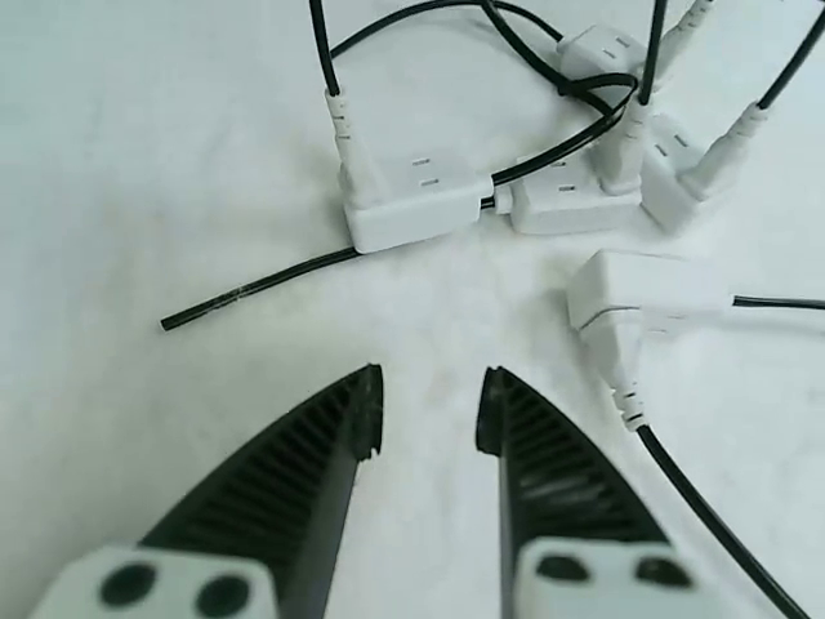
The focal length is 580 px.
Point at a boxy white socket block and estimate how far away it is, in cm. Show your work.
Position in the image: (431, 194)
Endpoints: (345, 213), (489, 177)
Size in the image = √((489 − 345)² + (213 − 177)²) = 148 px
Physical size ≈ 5.8 cm
Distance from the camera = focal length × physical size / size in the image = 580 × 5.8 / 148 = 22.7 cm
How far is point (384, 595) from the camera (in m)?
0.17
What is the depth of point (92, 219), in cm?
21.9
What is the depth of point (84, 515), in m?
0.17
